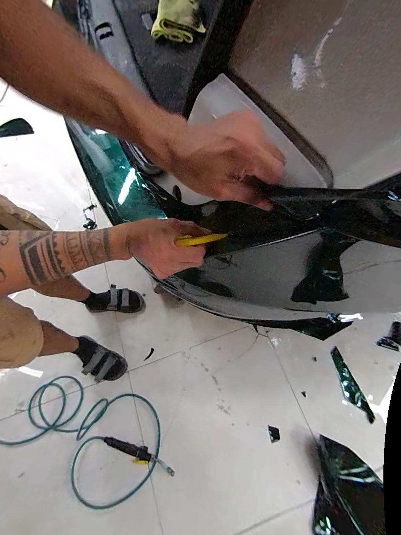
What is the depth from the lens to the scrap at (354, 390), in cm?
87.3
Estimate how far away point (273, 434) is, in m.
0.829
